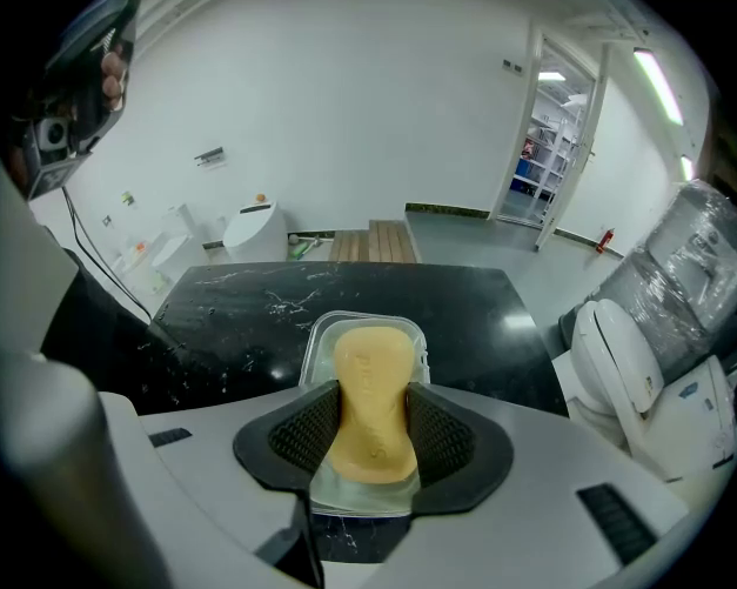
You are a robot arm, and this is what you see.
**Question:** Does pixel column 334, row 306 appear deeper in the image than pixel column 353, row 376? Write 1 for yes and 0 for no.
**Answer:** 1

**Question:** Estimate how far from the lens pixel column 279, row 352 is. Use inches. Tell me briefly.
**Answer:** Around 5.7 inches.

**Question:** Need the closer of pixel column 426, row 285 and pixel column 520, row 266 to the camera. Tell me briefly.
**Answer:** Pretty sure it's pixel column 426, row 285.

